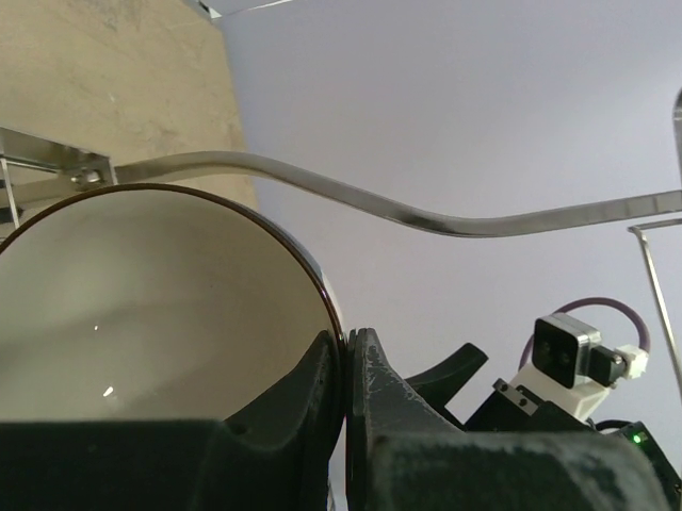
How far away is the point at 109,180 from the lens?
0.774ft

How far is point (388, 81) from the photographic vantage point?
64.2 cm

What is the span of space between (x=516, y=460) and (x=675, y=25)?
29.85 inches

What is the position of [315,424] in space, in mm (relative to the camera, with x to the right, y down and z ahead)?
(-4, 28, 76)

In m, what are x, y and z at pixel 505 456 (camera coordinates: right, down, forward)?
(0.012, 0.014, 0.032)

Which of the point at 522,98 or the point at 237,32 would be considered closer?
the point at 522,98

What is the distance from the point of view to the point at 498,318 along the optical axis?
66.6 cm

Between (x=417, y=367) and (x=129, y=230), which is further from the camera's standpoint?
(x=417, y=367)

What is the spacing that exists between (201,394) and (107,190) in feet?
0.24

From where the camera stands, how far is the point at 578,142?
24.11 inches

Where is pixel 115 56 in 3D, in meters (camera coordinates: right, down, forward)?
(-0.184, -0.163, 0.390)

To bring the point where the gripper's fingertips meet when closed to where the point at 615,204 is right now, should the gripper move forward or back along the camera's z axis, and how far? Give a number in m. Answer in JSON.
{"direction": "forward", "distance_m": 0.052}

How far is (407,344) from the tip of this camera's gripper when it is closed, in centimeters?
56.5

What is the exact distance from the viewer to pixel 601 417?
646 millimetres

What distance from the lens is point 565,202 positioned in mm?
627

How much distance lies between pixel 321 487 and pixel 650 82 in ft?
2.35

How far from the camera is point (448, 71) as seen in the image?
627 millimetres

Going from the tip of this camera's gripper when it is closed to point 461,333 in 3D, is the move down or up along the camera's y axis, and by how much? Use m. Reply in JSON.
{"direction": "down", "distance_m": 0.092}

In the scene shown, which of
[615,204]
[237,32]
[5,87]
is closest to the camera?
[615,204]

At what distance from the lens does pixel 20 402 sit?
14.6 cm

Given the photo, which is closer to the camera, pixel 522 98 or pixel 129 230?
pixel 129 230

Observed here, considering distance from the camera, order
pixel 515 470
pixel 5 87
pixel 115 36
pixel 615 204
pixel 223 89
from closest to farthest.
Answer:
pixel 515 470 < pixel 615 204 < pixel 5 87 < pixel 115 36 < pixel 223 89

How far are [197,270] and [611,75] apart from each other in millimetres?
652

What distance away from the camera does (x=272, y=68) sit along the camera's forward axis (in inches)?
26.16

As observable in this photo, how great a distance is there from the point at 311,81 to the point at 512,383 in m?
0.50

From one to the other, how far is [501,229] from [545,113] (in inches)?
19.27

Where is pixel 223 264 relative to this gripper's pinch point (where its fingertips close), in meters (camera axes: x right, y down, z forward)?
(-0.041, -0.023, 0.002)
